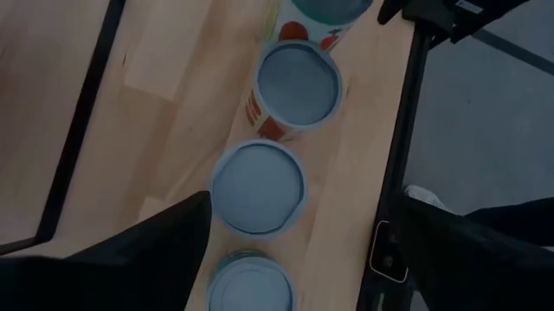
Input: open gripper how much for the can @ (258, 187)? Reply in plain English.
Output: Roughly 2.5 in.
